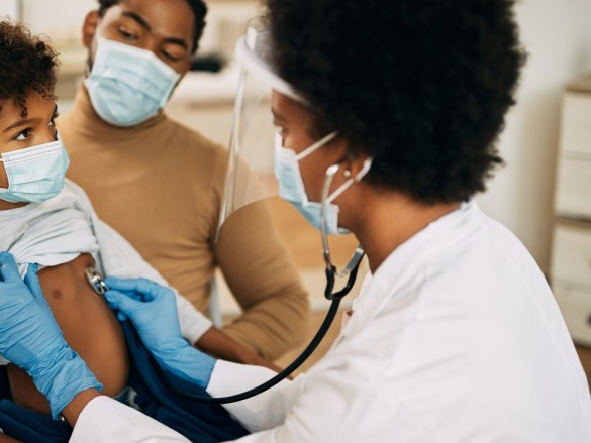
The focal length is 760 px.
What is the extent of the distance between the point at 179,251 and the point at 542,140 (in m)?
2.15

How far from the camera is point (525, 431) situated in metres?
0.84

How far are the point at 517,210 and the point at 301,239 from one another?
44.9 inches

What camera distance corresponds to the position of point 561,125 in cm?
285

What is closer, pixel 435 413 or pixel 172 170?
pixel 435 413

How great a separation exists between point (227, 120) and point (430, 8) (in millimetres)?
3917

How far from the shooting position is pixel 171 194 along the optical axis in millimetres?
1563

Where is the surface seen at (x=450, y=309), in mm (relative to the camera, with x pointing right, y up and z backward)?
(165, -94, -831)

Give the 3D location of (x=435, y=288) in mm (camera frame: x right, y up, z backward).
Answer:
(152, -72, -840)

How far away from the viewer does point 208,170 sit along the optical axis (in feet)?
5.28

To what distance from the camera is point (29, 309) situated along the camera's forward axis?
1.06 m

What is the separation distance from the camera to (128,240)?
60.2 inches

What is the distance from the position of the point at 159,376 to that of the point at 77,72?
4.93 feet

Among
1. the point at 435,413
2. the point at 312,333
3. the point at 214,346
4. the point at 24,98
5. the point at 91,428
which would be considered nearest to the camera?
the point at 435,413

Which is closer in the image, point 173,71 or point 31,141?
point 31,141

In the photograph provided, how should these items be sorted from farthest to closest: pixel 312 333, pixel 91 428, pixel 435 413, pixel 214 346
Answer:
1. pixel 312 333
2. pixel 214 346
3. pixel 91 428
4. pixel 435 413

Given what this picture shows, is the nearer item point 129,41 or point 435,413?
point 435,413

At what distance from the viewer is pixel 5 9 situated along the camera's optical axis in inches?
109

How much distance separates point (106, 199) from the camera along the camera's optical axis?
152 centimetres

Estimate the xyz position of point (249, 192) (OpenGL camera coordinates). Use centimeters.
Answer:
(-7, 4, -111)

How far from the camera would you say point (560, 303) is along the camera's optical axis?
2.87m

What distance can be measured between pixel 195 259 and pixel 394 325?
847 mm

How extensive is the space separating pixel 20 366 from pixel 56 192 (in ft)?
0.92
